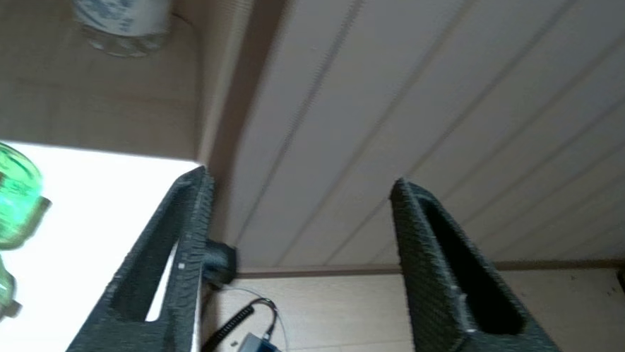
> Tell me the distance from the viewpoint to the spot at (519, 191). In inches, please. Reply in plain English.
The depth is 31.2 inches.
> Which of these two is further from the camera: the spot at (536, 42), the spot at (287, 321)? Reply in plain English.
The spot at (287, 321) is the more distant one.
> Does the spot at (606, 184) lie beyond 20 inches of the camera? True or false?
true
> For this image, determine the depth of the spot at (609, 304). In inches, please. Reply in plain English.
Close to 57.5 inches.
> Kindly provide the distance between the spot at (287, 321) and the spot at (536, 42). In inches, please. Reply in plain English.
Just about 30.4 inches.
> How far is the spot at (606, 184) from the spot at (609, 304) (inches)? Reply in plain English.
32.7 inches
> Camera distance of the spot at (554, 237) (inches)? Reply in plain English.
Depth: 40.3 inches.
> What is the depth value of the spot at (501, 44) (inches)? Reply in plain English.
20.0 inches.
